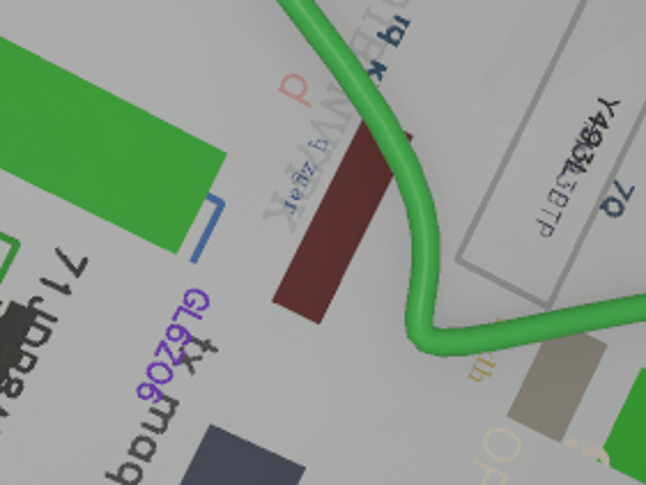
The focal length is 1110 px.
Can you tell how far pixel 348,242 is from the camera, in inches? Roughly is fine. 10 inches
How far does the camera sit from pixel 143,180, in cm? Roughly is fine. 25 centimeters
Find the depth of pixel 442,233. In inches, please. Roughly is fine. 10 inches
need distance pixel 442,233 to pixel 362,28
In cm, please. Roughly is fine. 5 centimeters
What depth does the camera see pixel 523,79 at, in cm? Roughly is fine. 26 centimeters
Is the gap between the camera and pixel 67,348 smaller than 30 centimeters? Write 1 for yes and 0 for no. 1
